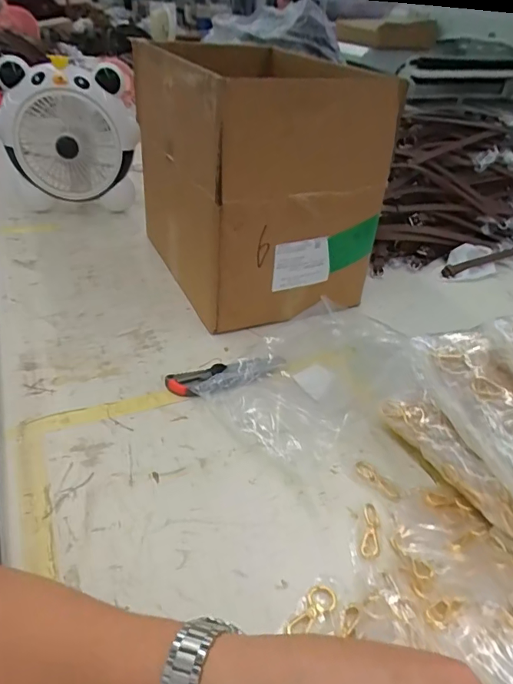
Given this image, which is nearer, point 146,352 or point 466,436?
point 466,436

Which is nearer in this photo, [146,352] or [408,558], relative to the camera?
[408,558]

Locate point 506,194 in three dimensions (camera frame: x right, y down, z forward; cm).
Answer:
(51.1, -30.0, 97.7)

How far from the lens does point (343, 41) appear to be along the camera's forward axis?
6.012 ft

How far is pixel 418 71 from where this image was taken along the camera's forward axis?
65.19 inches

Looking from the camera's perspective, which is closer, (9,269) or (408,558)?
(408,558)

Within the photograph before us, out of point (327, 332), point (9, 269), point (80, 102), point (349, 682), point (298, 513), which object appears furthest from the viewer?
point (80, 102)

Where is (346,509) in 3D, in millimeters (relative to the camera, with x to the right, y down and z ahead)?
(86, 159, 454)

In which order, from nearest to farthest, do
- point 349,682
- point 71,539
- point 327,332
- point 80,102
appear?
point 349,682 → point 71,539 → point 327,332 → point 80,102

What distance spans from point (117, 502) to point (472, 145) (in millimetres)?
960

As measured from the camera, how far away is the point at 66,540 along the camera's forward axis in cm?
40.5

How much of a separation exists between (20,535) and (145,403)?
187 mm

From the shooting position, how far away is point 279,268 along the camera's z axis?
637mm

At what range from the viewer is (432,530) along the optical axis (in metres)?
0.420

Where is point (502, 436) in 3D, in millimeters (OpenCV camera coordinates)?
(208, 79, 403)

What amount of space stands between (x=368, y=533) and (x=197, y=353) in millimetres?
305

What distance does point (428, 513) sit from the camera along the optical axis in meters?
0.442

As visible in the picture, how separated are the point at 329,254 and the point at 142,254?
0.375 metres

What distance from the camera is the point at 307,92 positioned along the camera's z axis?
0.540 m

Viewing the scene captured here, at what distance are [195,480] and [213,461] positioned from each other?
3.0 centimetres

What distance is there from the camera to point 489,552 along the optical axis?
15.85 inches

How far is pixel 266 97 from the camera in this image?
509 mm

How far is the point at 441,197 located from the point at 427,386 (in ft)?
1.981
